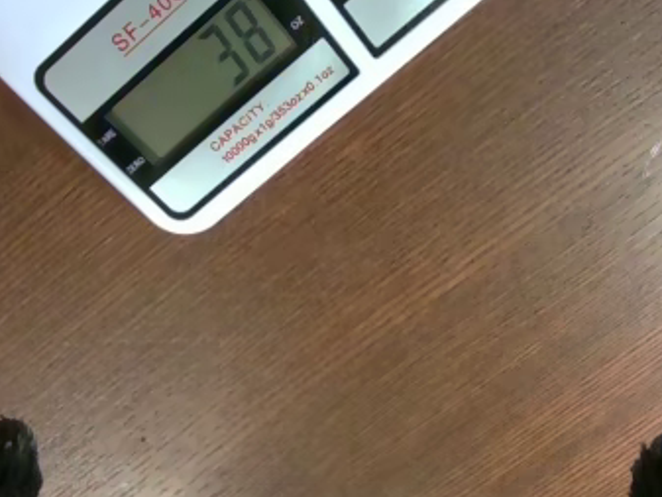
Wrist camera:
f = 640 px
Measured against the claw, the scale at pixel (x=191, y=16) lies left.
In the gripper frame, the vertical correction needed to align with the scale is 2.1 inches up.
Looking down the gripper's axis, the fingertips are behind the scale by 4.1 inches.
